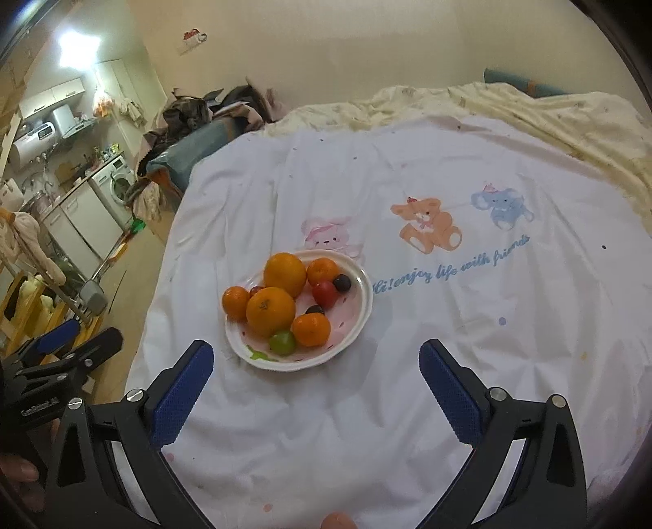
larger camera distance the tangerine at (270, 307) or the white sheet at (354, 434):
tangerine
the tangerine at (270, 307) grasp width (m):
0.063
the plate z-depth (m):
0.308
